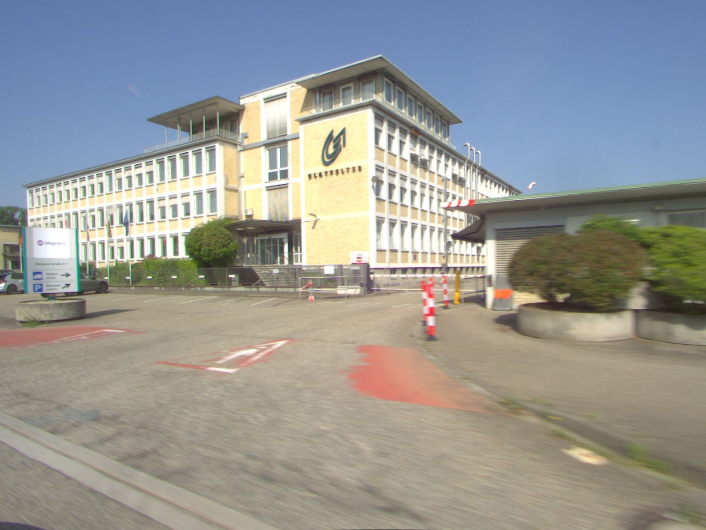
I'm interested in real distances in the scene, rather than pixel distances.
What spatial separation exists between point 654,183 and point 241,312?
12968 mm

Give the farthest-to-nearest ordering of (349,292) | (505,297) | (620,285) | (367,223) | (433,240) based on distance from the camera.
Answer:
(433,240)
(367,223)
(349,292)
(505,297)
(620,285)

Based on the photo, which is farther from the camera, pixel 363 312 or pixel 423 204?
pixel 423 204

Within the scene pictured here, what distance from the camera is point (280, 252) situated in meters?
34.8

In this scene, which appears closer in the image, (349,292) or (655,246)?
(655,246)

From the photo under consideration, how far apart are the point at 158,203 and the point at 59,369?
3712 centimetres

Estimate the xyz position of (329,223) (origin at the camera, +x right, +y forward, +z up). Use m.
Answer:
(-1.58, 30.52, 2.80)

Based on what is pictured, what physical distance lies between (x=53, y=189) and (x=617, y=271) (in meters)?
60.9

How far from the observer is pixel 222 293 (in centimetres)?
2527

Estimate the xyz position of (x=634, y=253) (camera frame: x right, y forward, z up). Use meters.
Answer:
(4.94, 7.30, 0.19)

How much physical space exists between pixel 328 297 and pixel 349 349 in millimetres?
13188

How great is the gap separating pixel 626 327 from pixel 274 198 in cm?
3137

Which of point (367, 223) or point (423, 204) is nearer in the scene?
point (367, 223)

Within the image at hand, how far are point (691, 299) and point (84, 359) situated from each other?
1035 centimetres

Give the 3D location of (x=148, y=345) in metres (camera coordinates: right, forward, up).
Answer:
(-4.13, 9.06, -1.56)

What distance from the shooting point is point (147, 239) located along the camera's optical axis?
42051 millimetres

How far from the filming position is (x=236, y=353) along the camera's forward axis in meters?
7.82

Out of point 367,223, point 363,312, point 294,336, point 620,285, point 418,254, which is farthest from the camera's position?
point 418,254

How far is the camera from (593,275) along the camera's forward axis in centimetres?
734

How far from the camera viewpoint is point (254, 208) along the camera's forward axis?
122ft

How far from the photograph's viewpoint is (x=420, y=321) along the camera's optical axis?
1170 cm

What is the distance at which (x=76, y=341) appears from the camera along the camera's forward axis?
9.91m

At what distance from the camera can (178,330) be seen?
36.5ft
